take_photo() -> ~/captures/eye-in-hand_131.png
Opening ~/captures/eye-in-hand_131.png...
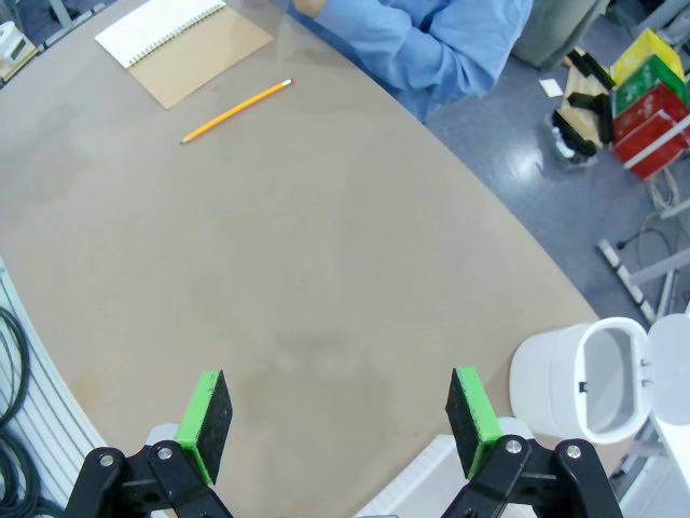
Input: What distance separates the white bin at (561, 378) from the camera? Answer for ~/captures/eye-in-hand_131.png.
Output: 34.7 cm.
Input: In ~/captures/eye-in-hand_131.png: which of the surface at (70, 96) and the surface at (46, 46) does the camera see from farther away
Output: The surface at (46, 46).
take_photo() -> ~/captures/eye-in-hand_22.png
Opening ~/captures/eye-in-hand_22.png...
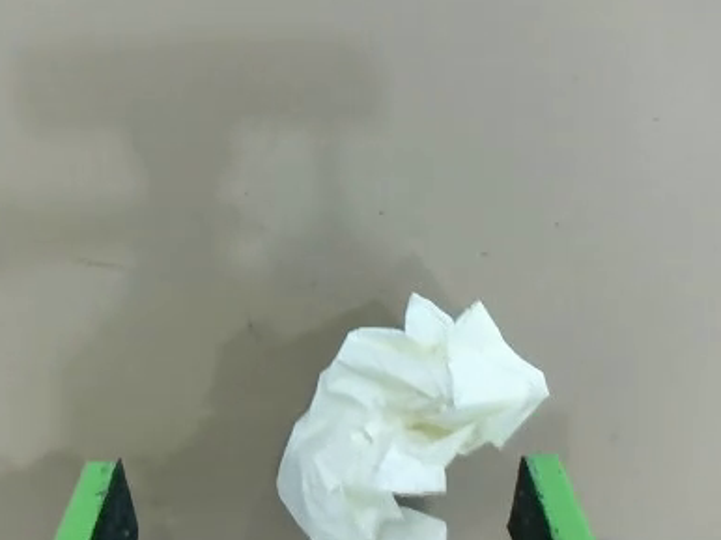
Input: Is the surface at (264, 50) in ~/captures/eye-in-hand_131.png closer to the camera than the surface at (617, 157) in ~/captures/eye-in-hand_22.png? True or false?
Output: False.
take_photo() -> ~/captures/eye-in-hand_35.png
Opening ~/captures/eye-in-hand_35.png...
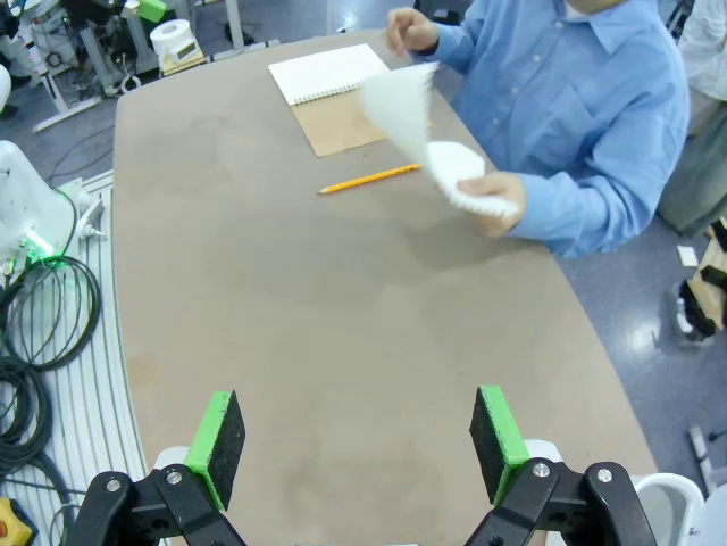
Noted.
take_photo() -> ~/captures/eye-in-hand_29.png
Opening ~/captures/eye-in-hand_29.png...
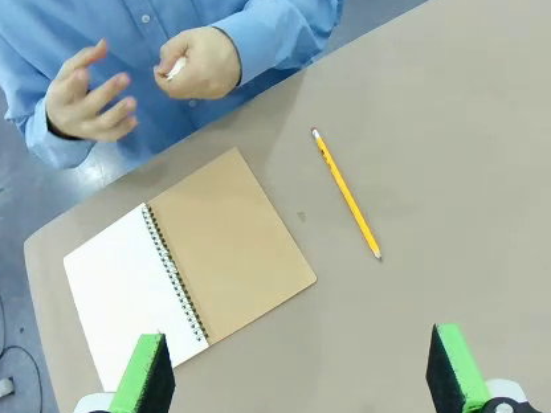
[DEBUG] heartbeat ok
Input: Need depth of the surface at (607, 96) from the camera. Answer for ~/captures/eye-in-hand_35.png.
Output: 48.3 cm.
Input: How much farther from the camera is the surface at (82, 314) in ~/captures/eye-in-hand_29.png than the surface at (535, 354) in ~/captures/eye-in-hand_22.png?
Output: 39.7 cm.
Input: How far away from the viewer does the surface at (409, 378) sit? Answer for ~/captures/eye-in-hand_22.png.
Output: 12.7 cm.
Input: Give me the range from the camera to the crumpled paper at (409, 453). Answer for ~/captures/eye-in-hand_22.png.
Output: 12.0 cm.
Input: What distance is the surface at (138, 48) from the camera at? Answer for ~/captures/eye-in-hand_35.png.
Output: 180.4 cm.
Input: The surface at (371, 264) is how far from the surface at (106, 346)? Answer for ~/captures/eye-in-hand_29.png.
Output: 32.3 cm.
